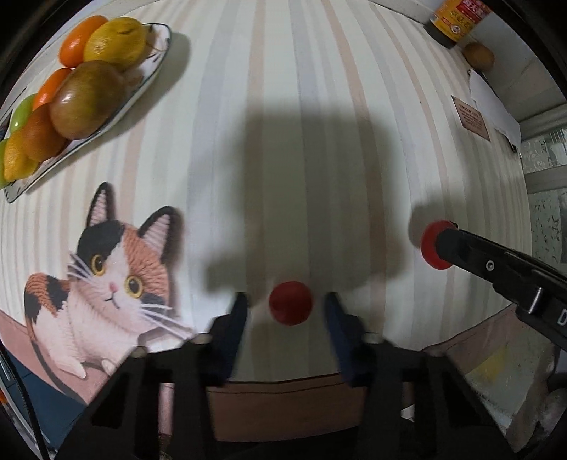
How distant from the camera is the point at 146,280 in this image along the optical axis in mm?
127

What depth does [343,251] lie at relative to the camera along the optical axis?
0.469 feet

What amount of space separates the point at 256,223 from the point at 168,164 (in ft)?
0.250

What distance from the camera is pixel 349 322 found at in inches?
3.50

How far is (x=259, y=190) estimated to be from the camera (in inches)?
5.40

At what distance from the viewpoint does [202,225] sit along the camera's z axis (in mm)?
133

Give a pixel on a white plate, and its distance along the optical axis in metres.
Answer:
[141,84], 0.098 metres

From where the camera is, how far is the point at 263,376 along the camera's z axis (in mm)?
135

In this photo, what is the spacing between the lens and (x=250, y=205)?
13.6cm

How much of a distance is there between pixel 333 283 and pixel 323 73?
6.79 inches

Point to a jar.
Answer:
(455, 17)

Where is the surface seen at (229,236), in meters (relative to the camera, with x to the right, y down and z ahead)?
(-0.035, -0.003, 0.135)

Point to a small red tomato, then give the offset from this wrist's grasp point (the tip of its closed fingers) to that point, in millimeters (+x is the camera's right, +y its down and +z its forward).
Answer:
[291,302], offset (3, 0, -10)

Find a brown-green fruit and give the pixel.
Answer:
(84, 99)

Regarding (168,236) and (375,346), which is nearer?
(375,346)

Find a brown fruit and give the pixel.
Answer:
(478, 57)

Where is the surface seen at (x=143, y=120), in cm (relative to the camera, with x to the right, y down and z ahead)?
(-11.3, -9.6, 12.7)

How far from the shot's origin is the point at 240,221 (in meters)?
0.136

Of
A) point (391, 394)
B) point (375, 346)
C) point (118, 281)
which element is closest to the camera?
point (391, 394)

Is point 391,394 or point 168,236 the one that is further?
point 168,236

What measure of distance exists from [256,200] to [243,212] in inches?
0.43

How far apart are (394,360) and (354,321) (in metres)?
0.028
